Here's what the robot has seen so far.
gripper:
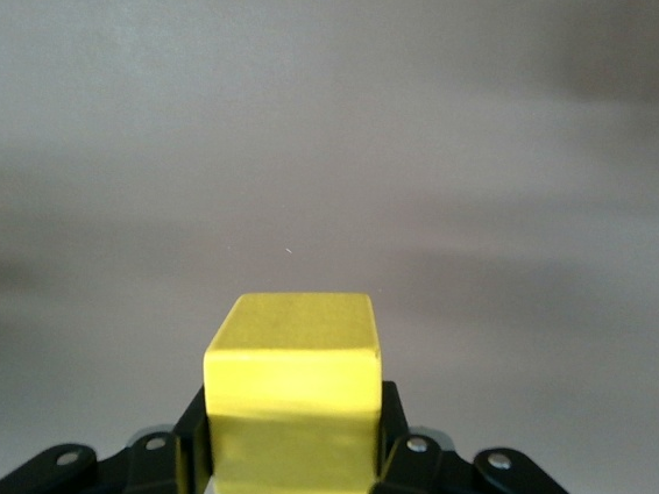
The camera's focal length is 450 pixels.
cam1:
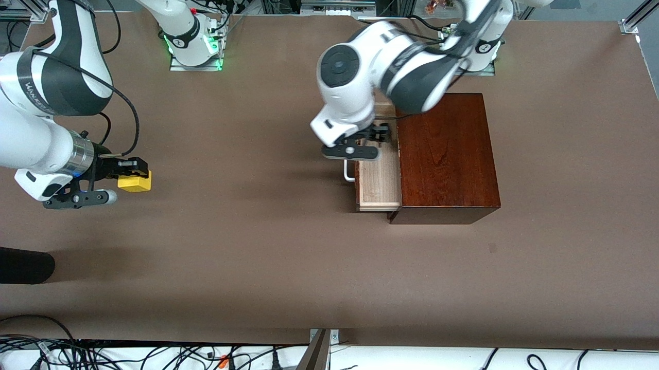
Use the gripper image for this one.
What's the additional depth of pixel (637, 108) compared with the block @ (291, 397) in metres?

Roughly 0.27 m.

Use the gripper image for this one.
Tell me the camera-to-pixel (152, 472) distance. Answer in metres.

Roughly 0.11 m.

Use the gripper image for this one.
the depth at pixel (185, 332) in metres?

Roughly 0.49 m.

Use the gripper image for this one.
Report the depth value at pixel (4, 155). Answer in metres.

Roughly 0.45 m.

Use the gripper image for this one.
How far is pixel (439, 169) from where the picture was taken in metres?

Roughly 0.42 m.

